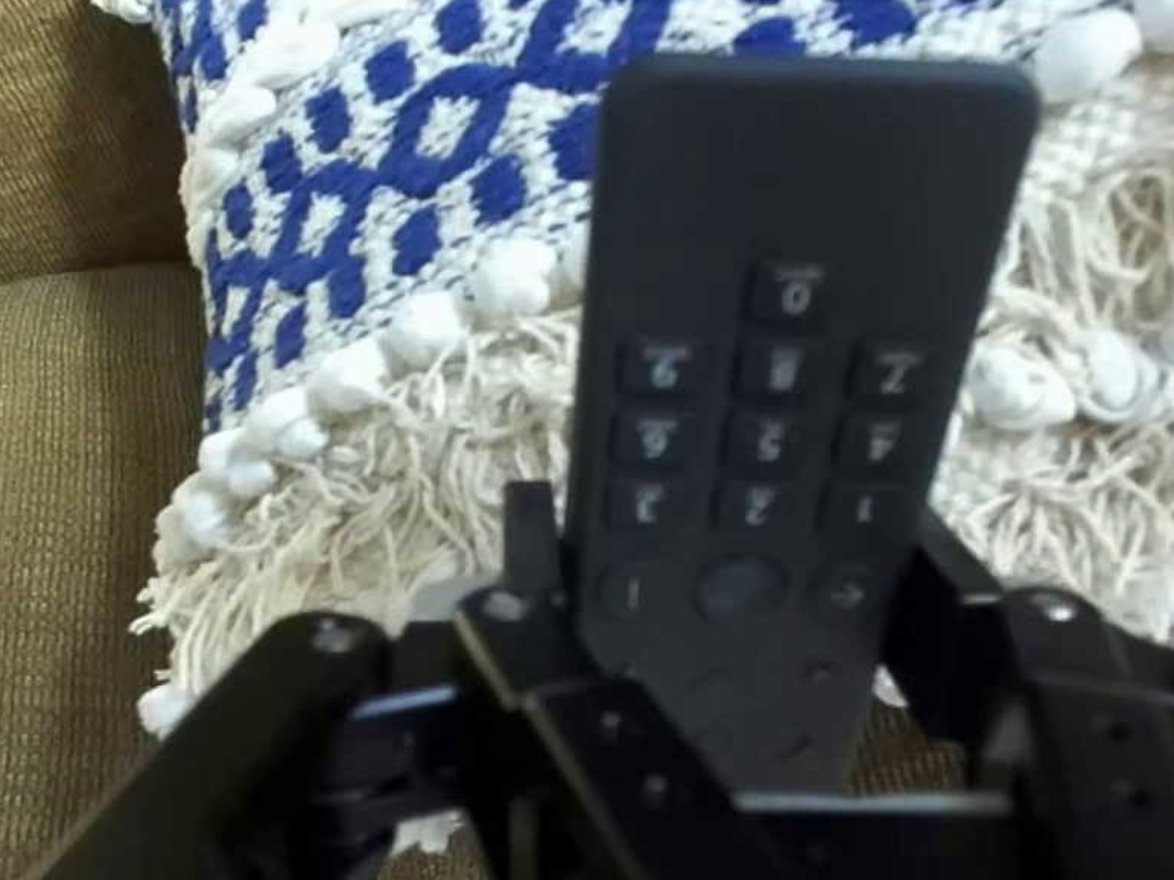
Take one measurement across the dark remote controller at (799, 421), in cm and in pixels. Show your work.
True size ≈ 4.4 cm
Opposite edges: (576, 401), (943, 434)
Size in pixels = sqrt((943 - 576)^2 + (434 - 401)^2) = 368 px
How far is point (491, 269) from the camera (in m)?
0.217
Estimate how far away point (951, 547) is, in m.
0.142
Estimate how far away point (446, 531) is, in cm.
21.9
